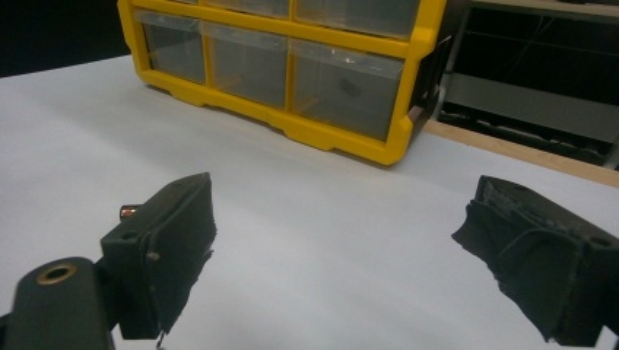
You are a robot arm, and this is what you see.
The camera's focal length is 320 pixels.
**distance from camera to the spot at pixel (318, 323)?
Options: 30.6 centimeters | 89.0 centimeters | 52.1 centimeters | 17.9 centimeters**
17.9 centimeters

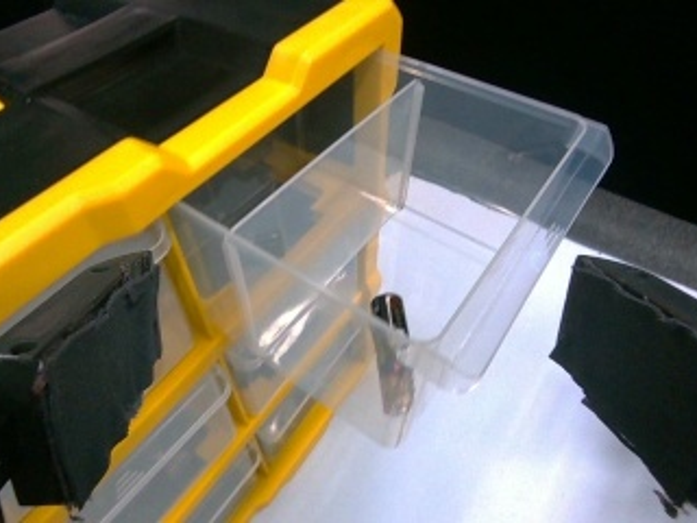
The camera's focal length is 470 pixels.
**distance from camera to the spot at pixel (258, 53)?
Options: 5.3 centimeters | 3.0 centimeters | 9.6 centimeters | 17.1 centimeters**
17.1 centimeters

